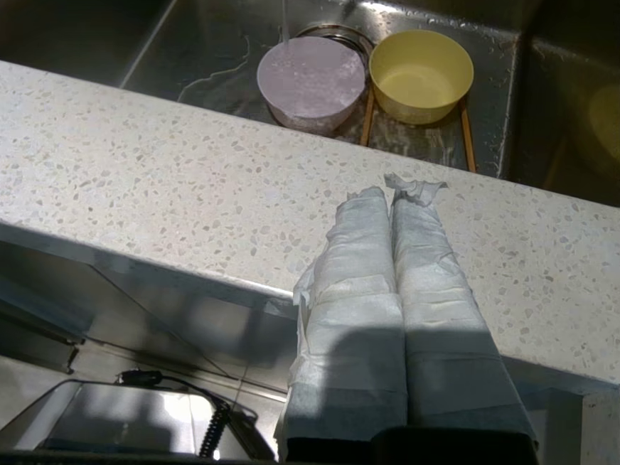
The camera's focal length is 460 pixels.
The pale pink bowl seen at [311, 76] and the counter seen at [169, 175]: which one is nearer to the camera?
the counter
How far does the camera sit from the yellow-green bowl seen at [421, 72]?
21.9 inches
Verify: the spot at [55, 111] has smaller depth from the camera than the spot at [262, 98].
yes
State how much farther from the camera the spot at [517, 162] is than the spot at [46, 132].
8.2 inches
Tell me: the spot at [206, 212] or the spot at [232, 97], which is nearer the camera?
the spot at [206, 212]
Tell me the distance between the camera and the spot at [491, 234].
9.1 inches
